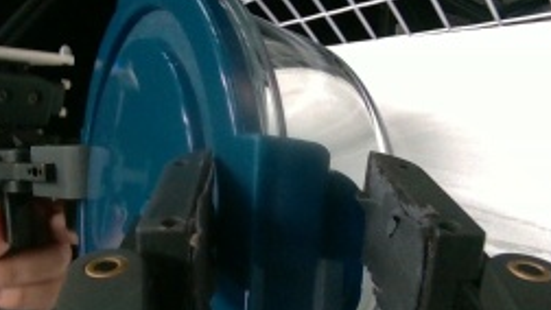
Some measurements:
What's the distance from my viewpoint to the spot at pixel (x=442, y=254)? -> 7.1 cm
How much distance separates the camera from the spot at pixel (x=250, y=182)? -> 8.5 cm
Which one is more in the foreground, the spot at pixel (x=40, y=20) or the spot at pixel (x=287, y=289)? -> the spot at pixel (x=287, y=289)
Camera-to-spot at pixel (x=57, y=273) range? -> 27.5 cm
